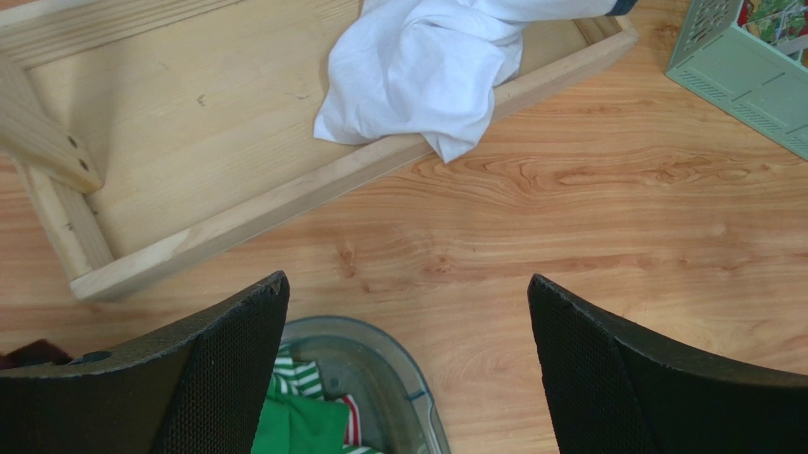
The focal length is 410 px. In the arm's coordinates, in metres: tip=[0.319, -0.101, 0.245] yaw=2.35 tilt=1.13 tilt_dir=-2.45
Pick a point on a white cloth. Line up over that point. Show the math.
White cloth: pixel (421, 57)
Going straight down, the gripper lands at: (362, 313)
Offset right in the picture: about 0.035 m
Offset up in the picture: about 0.212 m
Picture right, in the arm's axes = (cos(yaw), sin(yaw)) = (cos(2.35), sin(2.35)) = (-0.703, 0.711)
Picture up, in the arm's axes = (-sin(yaw), cos(yaw)) = (-0.711, -0.703)
Move = offset right * picture right + offset up * picture up = 0.035 * (-0.703, 0.711) + 0.212 * (-0.711, -0.703) = (-0.175, -0.124) m
Target = tip + move = (0.319, -0.101) + (-0.175, -0.124) = (0.144, -0.225) m
Distance to move = sqrt((-0.175)^2 + (-0.124)^2) = 0.214 m
Already lined up (within 0.02 m)? 0.214 >= 0.02, so no
